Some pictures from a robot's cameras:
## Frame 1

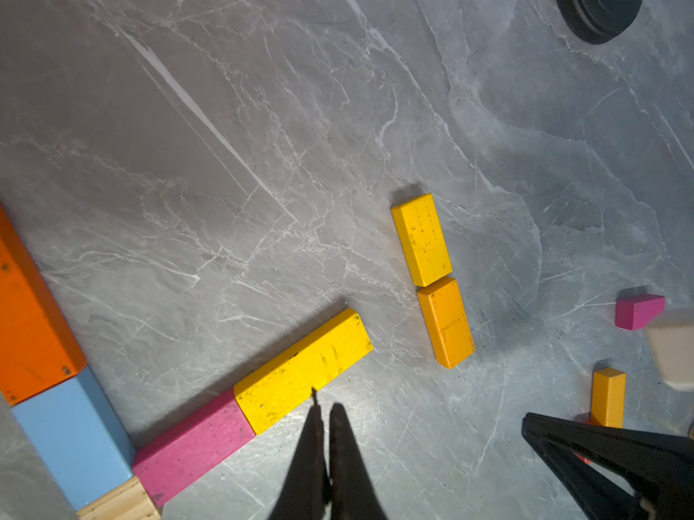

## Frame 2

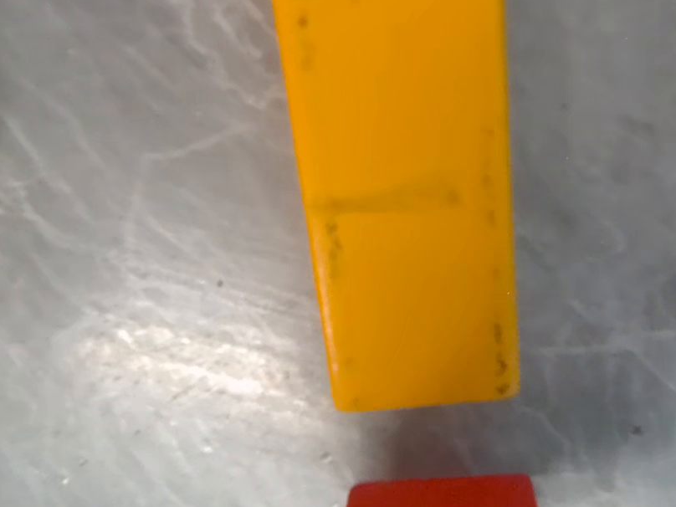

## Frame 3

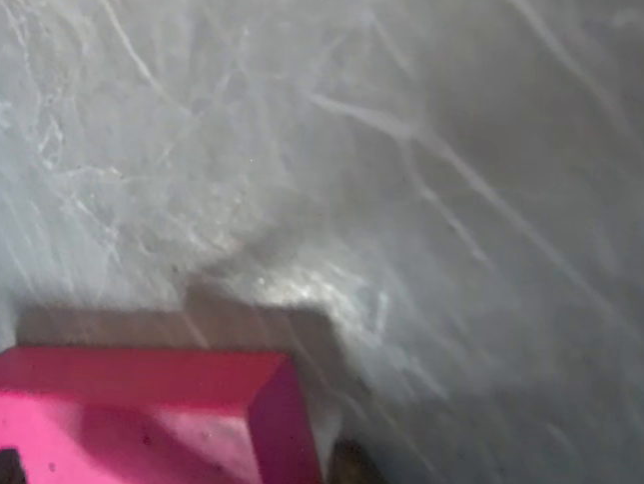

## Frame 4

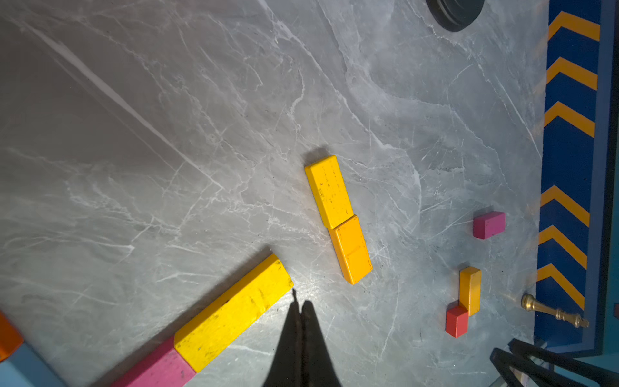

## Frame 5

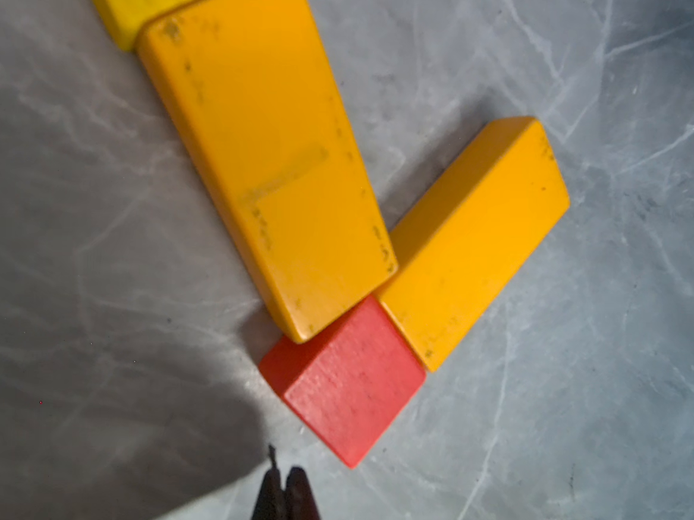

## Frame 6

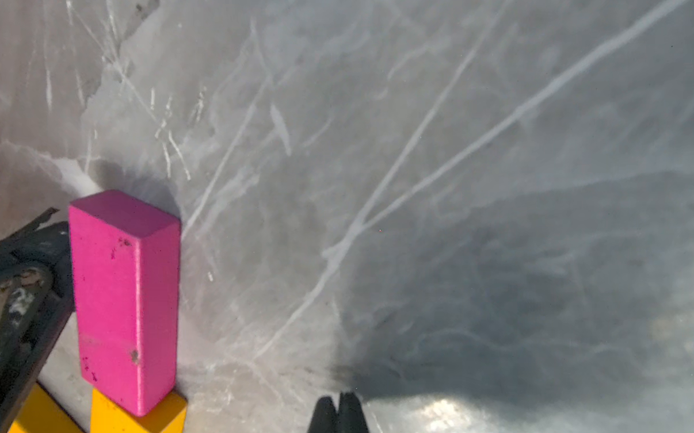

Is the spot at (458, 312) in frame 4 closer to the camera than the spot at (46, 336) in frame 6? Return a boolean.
False
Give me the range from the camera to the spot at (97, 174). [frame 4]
138 mm.
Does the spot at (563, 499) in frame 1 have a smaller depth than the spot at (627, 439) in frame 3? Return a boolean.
False
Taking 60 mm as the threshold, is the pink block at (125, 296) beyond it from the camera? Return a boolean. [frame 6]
True
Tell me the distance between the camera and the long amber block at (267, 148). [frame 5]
74 mm.
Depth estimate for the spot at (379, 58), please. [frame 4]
234 mm.
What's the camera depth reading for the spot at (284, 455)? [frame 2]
111 mm.
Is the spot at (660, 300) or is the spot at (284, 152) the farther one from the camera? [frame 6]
The spot at (284, 152).
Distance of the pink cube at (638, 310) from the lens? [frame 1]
338 mm.
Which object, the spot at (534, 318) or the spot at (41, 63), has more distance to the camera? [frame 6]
The spot at (41, 63).
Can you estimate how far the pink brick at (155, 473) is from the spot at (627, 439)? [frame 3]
60 mm.
